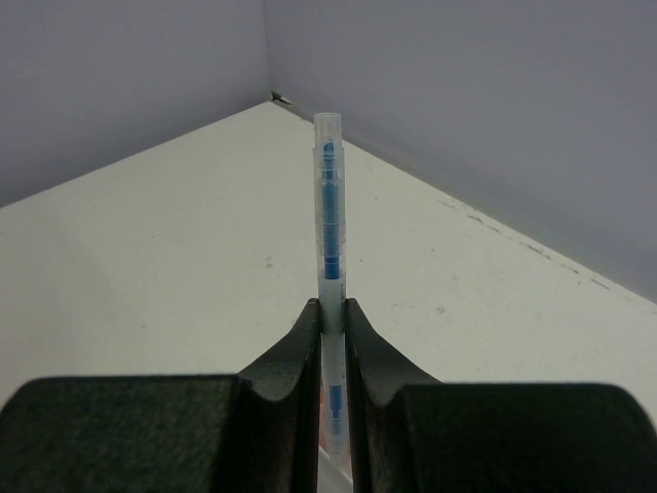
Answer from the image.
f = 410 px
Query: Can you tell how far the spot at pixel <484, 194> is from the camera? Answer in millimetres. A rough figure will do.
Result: 521 millimetres
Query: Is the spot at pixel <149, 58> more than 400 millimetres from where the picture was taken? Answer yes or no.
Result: yes
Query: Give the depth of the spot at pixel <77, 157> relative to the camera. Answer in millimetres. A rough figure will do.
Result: 566 millimetres
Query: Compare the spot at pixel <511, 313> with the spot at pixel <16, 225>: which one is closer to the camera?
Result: the spot at pixel <511, 313>
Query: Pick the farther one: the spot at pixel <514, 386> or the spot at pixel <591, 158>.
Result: the spot at pixel <591, 158>
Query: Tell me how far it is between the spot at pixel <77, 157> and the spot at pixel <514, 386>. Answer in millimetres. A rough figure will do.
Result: 672 millimetres
